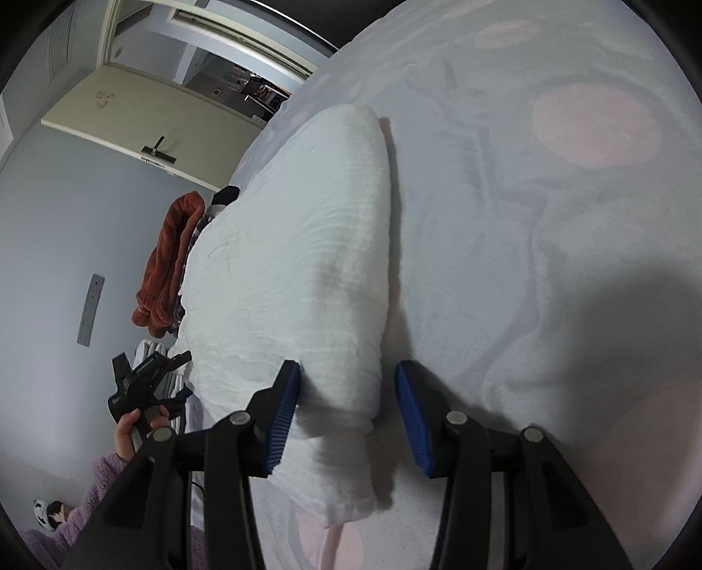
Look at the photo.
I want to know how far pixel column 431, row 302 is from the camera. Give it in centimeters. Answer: 11.3
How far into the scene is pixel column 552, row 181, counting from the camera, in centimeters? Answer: 8.0
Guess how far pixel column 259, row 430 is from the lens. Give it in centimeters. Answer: 7.2
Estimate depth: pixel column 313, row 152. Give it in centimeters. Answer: 19.8
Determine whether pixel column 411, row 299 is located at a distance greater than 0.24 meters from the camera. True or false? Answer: false
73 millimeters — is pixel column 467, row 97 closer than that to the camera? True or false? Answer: false
